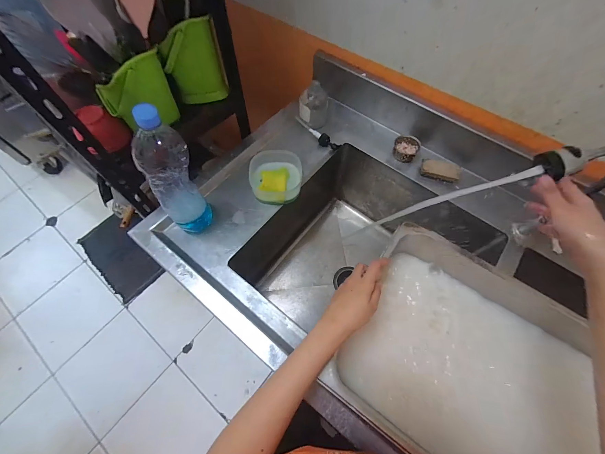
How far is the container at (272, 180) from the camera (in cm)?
68.6
